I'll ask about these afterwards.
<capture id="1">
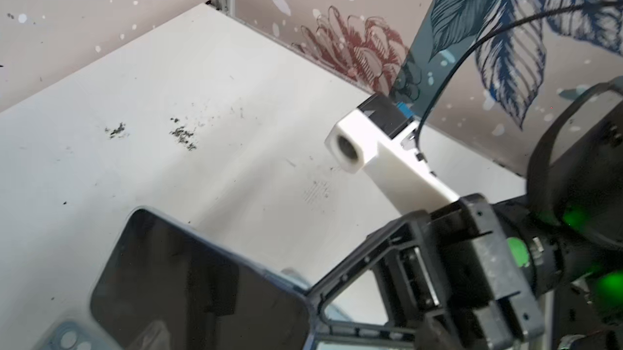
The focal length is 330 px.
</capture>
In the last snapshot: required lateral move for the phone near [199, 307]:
Left
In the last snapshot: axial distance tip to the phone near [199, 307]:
6.9 centimetres
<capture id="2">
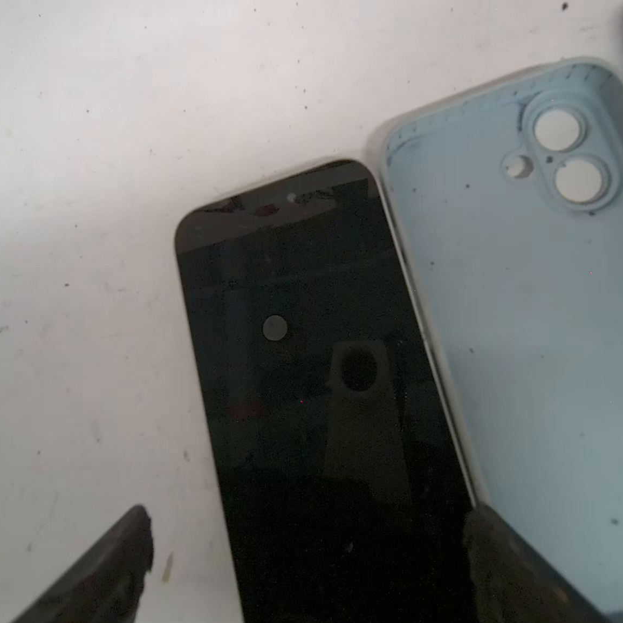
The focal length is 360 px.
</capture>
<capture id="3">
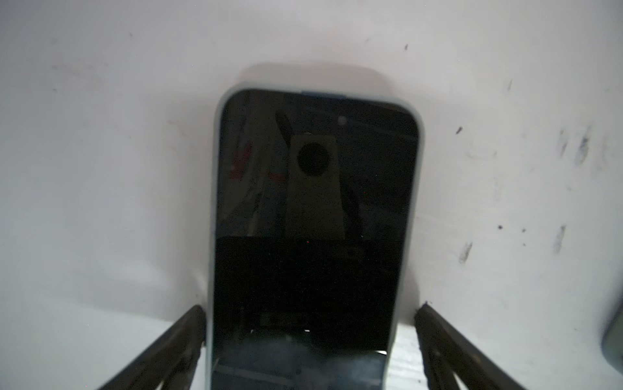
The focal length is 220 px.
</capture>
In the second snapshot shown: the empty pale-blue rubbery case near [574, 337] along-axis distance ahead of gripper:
3.1 centimetres
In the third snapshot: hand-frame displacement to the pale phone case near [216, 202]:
3.4 centimetres to the left, 4.7 centimetres up, 1.0 centimetres forward
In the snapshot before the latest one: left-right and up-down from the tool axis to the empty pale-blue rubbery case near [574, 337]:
8.1 centimetres to the right, 3.4 centimetres up
